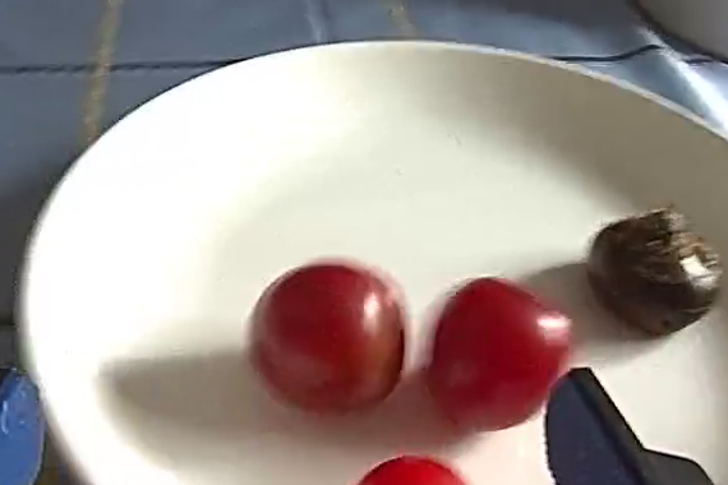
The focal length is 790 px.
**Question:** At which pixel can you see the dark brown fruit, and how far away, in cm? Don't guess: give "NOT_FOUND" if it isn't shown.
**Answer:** [654, 271], 22 centimetres

